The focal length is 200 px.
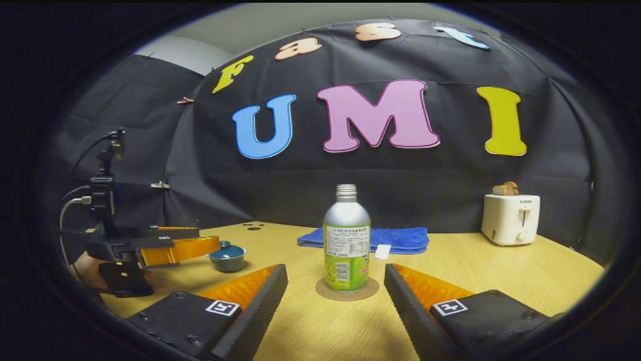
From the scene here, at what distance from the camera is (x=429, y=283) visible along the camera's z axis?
96 millimetres

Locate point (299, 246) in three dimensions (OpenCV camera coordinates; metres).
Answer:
(-0.059, 0.202, 0.499)

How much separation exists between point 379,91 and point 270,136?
0.412m

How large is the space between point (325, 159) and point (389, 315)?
52.0 centimetres

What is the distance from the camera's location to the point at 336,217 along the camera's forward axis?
240mm

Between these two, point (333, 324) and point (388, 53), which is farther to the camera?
point (388, 53)

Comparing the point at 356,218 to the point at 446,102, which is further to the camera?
the point at 446,102

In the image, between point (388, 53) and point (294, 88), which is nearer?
point (388, 53)

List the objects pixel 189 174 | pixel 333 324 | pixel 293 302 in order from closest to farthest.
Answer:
pixel 333 324
pixel 293 302
pixel 189 174

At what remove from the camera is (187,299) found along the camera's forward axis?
0.068m

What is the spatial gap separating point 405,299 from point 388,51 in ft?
2.343

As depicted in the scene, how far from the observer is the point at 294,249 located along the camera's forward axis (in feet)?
1.555

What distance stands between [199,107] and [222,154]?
0.381 m

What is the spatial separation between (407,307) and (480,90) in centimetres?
65.0

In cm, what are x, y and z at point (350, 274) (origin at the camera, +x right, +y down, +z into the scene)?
(3.9, 14.5, 23.6)

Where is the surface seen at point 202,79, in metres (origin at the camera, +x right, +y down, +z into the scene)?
(-0.664, -0.652, 0.807)

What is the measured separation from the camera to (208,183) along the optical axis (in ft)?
2.856

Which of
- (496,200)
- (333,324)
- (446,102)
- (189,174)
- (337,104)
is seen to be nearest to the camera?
(333,324)

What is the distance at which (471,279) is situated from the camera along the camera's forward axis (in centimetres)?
20.8

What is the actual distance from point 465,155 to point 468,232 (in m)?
0.267

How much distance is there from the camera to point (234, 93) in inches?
28.58

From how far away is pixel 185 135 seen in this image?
82.7cm

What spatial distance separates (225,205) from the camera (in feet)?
2.725
